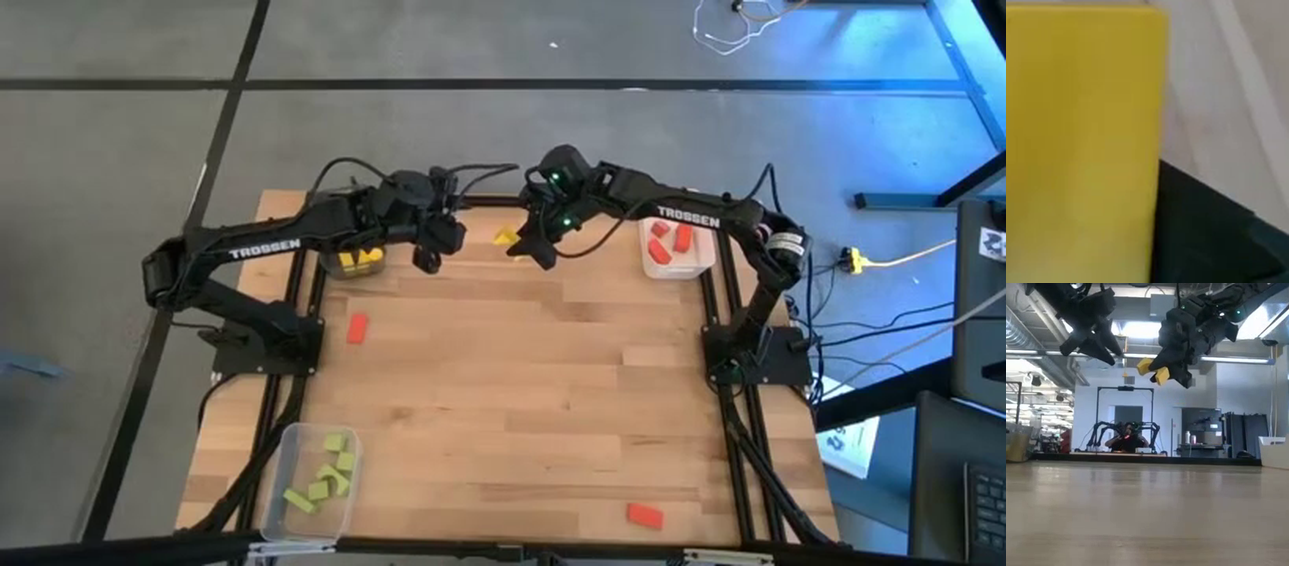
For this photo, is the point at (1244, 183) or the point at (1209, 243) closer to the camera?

The point at (1209, 243).

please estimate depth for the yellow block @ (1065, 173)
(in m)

0.09 meters.

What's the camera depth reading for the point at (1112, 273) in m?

0.10 meters.

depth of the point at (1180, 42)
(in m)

0.32 meters.

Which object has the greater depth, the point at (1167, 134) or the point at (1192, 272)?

The point at (1167, 134).

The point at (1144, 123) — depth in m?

0.09 meters.

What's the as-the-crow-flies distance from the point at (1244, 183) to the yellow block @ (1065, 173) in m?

0.21 meters.

